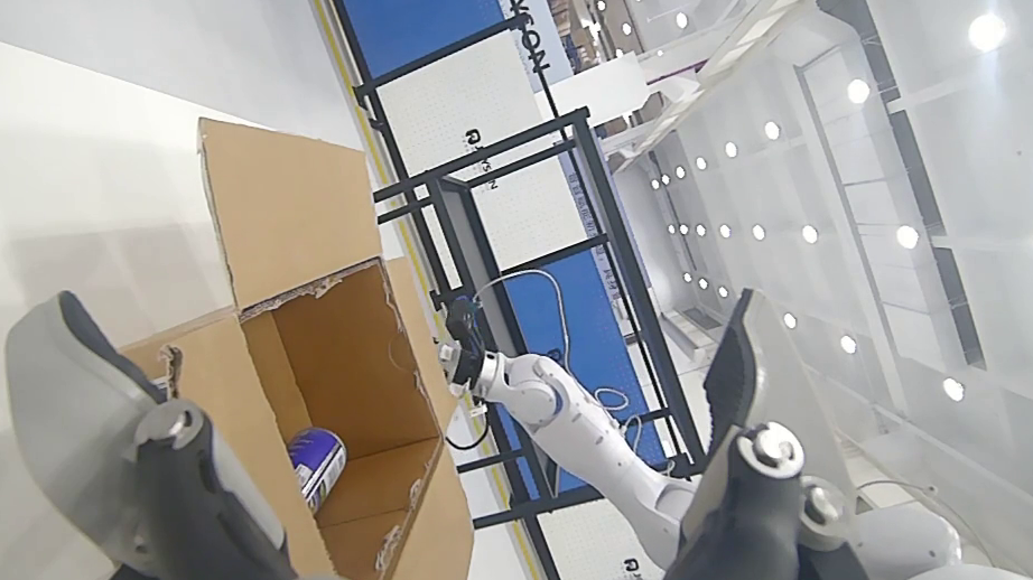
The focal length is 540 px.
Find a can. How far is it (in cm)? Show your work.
Pixel: (315, 460)
Edges: (310, 428), (331, 492)
Apparent span = √((331 − 310)² + (492 − 428)²) = 67 px
Actual span ≈ 6.9 cm
Depth = focal length × actual span ÷ apparent span = 540 × 6.9 ÷ 67 = 55.6 cm
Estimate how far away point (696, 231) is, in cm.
631.6
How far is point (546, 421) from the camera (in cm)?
84.0
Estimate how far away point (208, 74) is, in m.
1.887
